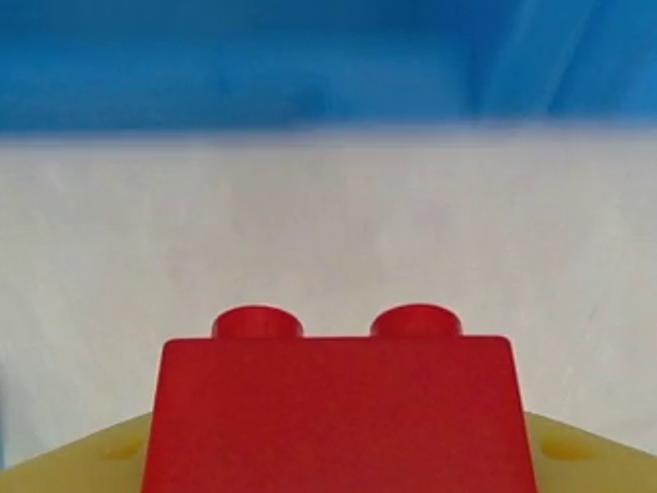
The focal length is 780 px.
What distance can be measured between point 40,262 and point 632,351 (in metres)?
0.15

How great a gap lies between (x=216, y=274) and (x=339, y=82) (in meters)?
0.08

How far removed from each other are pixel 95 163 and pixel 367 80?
3.30 inches

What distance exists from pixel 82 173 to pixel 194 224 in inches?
1.17

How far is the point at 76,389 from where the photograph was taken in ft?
0.63

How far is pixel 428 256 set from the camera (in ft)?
0.64

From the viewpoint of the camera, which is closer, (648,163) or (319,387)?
(319,387)

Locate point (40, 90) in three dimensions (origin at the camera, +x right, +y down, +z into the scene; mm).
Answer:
(-49, -26, 129)

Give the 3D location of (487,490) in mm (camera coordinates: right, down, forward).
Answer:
(12, 19, 63)

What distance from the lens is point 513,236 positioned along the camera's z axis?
19.6cm

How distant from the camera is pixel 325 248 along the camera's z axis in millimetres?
193

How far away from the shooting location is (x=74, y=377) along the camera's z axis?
19.2 centimetres

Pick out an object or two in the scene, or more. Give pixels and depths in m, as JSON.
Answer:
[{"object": "red lego", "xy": [337, 448], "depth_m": 0.065}]

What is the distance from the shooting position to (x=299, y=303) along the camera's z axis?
0.19 meters

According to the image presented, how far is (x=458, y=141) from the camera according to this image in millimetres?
192

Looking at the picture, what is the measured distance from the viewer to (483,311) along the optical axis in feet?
0.65

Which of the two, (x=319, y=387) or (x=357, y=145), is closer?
(x=319, y=387)

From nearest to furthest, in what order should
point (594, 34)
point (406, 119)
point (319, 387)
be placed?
point (319, 387), point (594, 34), point (406, 119)
